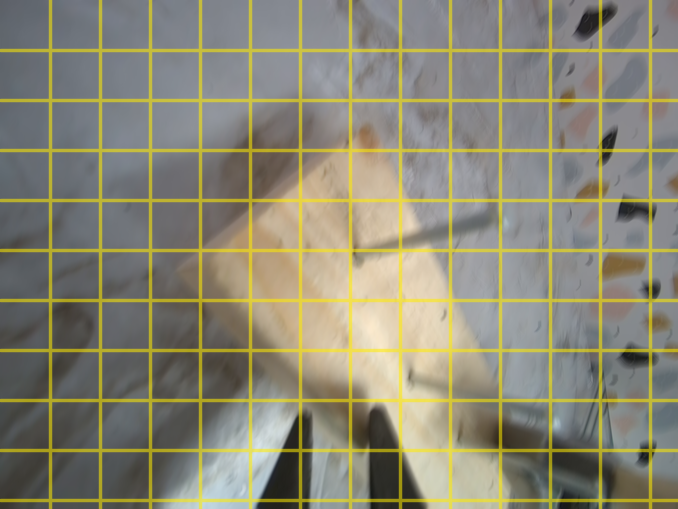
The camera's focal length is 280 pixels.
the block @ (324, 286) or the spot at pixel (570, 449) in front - the block @ (324, 286)
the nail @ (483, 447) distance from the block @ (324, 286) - 11.1 cm
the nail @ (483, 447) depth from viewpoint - 13.0 cm
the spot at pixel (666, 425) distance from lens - 48.8 cm
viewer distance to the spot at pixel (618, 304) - 49.4 cm
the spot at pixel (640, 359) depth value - 49.1 cm
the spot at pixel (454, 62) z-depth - 23.9 cm
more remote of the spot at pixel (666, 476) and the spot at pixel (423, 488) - the spot at pixel (666, 476)
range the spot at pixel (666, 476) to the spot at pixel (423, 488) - 71.5 cm
